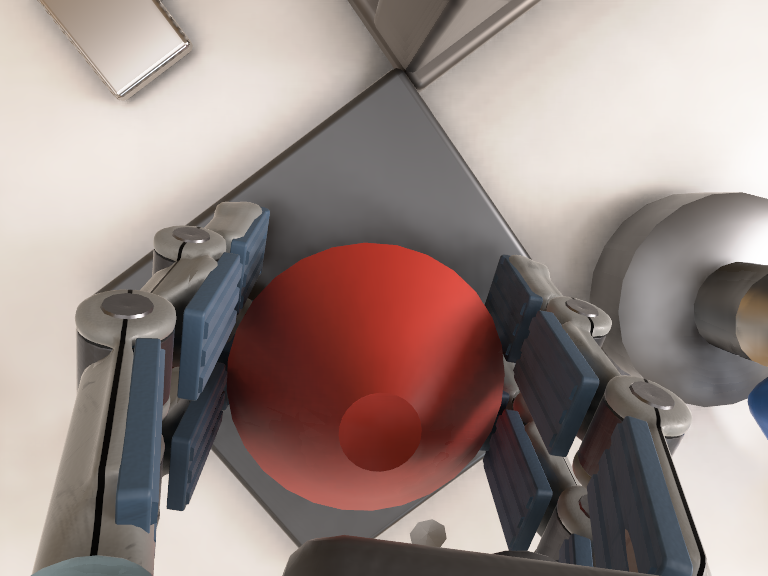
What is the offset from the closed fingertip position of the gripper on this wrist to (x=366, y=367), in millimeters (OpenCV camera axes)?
(0, 3, -39)

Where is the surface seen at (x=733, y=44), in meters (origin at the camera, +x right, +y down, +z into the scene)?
(0.116, -0.081, 0.188)

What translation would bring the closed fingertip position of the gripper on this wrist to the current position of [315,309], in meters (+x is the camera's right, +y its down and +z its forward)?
(-0.012, -0.008, -0.027)

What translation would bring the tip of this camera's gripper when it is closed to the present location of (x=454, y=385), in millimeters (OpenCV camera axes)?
(18, 8, -30)

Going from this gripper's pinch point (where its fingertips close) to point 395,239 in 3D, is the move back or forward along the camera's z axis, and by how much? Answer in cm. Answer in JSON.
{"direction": "forward", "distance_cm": 2.6}

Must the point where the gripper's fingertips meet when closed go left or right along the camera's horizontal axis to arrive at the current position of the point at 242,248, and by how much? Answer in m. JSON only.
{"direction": "left", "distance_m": 0.029}

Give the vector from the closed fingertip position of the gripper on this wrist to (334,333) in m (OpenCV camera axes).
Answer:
(-0.007, -0.004, -0.033)

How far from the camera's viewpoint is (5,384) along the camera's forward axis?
18.2 centimetres

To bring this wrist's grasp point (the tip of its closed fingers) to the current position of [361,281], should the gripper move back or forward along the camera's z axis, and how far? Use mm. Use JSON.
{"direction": "back", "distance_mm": 25}

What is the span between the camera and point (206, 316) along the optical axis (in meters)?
0.098

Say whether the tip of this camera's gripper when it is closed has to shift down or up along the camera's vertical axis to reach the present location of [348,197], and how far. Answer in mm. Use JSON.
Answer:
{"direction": "up", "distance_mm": 40}

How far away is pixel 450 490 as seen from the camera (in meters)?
0.204

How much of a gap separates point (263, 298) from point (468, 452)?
6.1 centimetres

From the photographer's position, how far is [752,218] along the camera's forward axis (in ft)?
0.567

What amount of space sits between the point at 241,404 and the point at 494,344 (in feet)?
0.202

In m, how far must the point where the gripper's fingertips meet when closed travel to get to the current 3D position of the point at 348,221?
0.042

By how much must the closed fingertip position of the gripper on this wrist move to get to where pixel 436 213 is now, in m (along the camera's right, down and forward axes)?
(0.019, -0.036, 0.026)

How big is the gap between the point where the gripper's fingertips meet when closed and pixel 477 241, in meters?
0.052

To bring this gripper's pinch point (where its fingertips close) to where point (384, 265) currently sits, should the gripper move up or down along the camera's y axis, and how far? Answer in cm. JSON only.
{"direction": "up", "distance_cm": 1.8}

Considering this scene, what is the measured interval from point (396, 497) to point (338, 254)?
5.9cm
